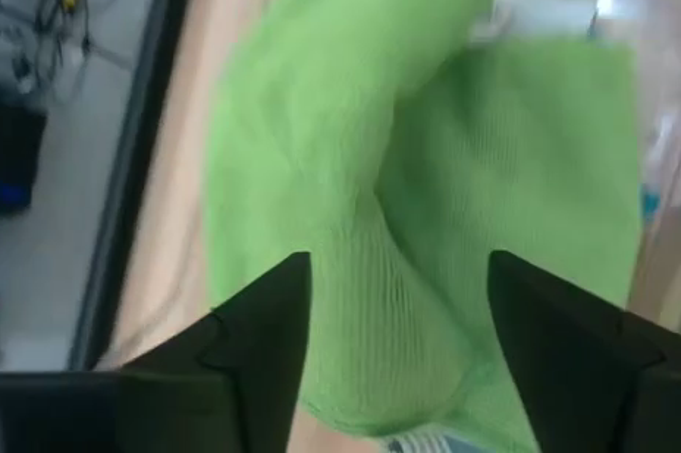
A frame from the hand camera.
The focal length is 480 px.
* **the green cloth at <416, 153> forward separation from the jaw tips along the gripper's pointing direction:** 68 millimetres.
